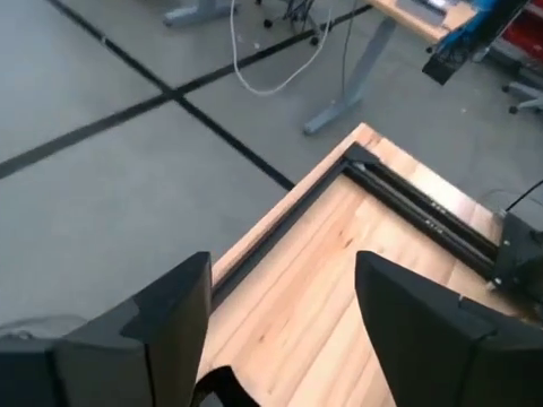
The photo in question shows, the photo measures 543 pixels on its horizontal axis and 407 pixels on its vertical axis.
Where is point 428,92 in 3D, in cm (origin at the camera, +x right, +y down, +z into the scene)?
(122.6, -87.5, 293.9)

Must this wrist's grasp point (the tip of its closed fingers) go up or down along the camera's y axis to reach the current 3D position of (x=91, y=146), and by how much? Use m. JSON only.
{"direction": "up", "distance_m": 0.268}

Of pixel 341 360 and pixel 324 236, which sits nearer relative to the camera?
pixel 341 360

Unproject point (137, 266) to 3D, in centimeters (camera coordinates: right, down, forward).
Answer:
(-48.8, 22.8, 130.3)

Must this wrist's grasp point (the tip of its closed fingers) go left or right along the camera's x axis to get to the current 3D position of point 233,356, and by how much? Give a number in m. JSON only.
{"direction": "left", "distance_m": 0.048}

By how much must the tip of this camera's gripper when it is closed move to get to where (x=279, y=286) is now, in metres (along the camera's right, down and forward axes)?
(0.006, 0.090, 0.375)

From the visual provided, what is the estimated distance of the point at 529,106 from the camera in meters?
3.293

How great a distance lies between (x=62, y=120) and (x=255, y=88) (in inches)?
43.02

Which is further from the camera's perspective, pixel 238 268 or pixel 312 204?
pixel 312 204

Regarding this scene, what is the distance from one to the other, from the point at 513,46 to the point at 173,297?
173.08 inches

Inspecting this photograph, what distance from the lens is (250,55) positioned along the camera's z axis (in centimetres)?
242.2

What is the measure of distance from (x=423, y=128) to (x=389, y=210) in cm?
216.4

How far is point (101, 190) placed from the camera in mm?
1436

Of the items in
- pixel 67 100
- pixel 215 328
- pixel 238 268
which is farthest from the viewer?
pixel 67 100

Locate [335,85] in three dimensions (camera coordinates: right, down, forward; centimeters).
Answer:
(43.3, -80.8, 253.6)

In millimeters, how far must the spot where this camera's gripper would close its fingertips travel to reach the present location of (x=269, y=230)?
412

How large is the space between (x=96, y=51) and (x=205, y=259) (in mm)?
2227

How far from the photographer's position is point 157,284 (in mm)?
81

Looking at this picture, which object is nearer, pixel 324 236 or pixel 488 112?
pixel 324 236

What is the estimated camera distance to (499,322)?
67 mm

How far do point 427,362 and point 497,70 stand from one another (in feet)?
14.757

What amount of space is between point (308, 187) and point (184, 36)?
207.9 cm

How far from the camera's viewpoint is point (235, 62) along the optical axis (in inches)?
90.96

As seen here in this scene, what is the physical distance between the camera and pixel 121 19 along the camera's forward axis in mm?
2189

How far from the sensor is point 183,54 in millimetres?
2185

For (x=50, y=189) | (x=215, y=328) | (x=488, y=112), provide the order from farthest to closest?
1. (x=488, y=112)
2. (x=50, y=189)
3. (x=215, y=328)

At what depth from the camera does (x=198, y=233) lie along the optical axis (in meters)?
1.474
